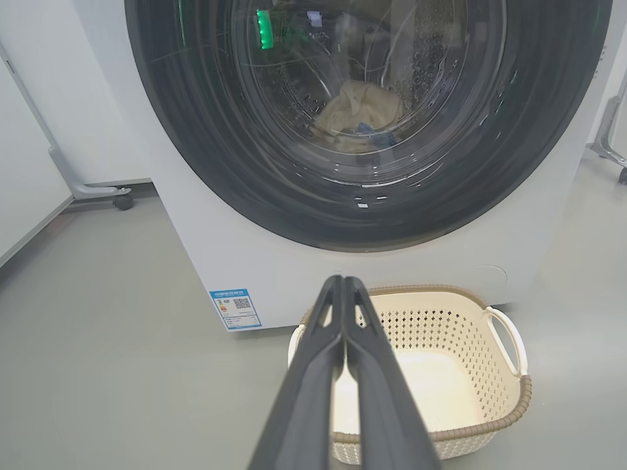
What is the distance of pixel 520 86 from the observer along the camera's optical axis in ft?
1.192

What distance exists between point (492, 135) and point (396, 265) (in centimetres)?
23.2

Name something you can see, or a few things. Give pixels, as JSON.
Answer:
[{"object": "blue label sticker", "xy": [235, 309]}]

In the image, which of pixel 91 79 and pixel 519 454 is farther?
pixel 91 79

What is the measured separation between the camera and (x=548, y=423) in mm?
453

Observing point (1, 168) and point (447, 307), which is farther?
point (1, 168)

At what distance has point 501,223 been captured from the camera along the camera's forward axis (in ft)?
1.453

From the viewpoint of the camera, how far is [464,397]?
0.435 m

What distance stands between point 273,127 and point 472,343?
412 mm

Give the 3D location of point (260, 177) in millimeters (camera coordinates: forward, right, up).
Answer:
(418, -66, 73)

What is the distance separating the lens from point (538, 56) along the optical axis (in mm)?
332

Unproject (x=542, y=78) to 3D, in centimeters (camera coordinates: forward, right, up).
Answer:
(34.2, 26.1, 18.0)

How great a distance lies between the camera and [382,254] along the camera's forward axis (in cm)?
49.6

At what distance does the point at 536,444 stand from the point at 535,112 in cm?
47.7

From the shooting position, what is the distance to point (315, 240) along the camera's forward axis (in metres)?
0.464

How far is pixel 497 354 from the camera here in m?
0.390

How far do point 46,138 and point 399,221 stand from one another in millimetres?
1056

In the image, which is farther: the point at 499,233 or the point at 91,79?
the point at 91,79
